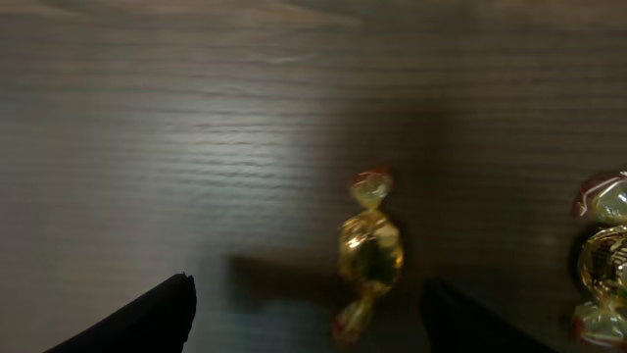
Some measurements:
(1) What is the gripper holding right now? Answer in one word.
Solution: Nothing
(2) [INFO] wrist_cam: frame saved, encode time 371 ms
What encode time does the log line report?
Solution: The log line reports an encode time of 371 ms.
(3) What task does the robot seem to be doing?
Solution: It seems to be reaching down to pick up a wrapped candy from a dark wooden surface.
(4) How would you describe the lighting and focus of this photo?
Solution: Dim and somewhat blurry
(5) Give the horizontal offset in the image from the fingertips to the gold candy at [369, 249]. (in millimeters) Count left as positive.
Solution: -19
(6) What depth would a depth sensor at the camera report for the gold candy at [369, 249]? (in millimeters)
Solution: 108
